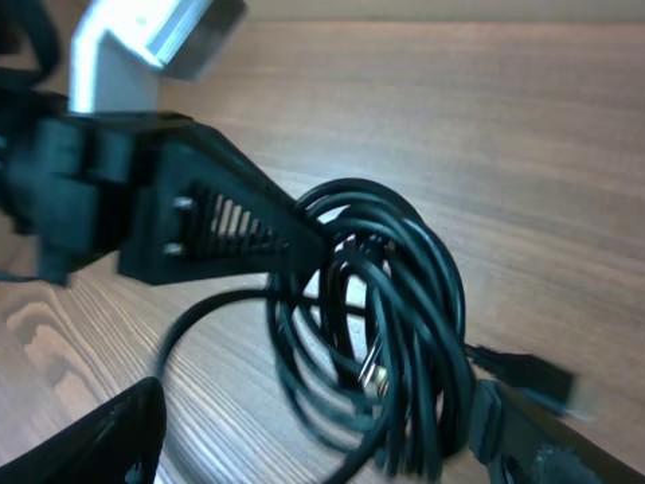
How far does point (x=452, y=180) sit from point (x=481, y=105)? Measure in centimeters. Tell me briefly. A string stretched from point (x=481, y=105) to point (x=452, y=180) would measure 9 cm.
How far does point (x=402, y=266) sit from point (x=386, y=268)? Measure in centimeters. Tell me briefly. A string stretched from point (x=386, y=268) to point (x=402, y=266) would measure 1 cm.
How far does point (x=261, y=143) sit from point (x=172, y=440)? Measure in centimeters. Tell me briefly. A string stretched from point (x=172, y=440) to point (x=261, y=143) would measure 38 cm.
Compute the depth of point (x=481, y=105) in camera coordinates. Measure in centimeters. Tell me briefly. Looking through the camera, point (x=481, y=105) is about 45 cm away.
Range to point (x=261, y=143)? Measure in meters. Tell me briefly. Point (x=261, y=143) is at a depth of 0.60 m.
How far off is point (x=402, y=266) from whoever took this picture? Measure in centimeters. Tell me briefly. The camera sees point (x=402, y=266) at a depth of 14 cm.
